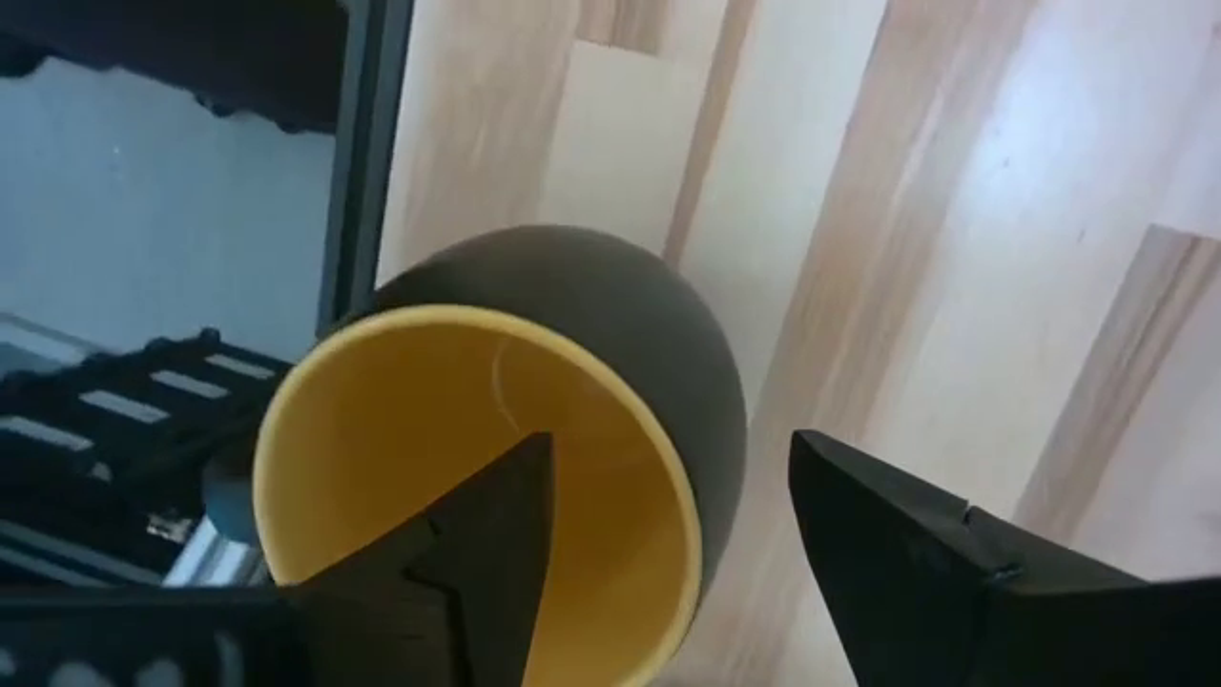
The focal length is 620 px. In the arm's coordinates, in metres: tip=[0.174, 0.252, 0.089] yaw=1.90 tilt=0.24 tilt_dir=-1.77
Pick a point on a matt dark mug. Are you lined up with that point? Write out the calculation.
Matt dark mug: pixel (540, 333)
Going straight down, the gripper lands at: (672, 451)
Error right in the image ≈ -0.020 m
Error up in the image ≈ 0.023 m
Image right, in the arm's axes = (cos(yaw), sin(yaw)) = (cos(1.90), sin(1.90)) = (-0.323, 0.946)
Image up, in the arm's axes = (-sin(yaw), cos(yaw)) = (-0.946, -0.323)
Move = error right × image right + error up × image up = -0.020 × (-0.323, 0.946) + 0.023 × (-0.946, -0.323) = (-0.015, -0.026) m
New position = tip + move = (0.174, 0.252) + (-0.015, -0.026) = (0.159, 0.226) m
Distance to move = √((-0.015)² + (-0.026)²) = 0.030 m
Lined up (within 0.02 m)? 0.030 ≥ 0.02, so no
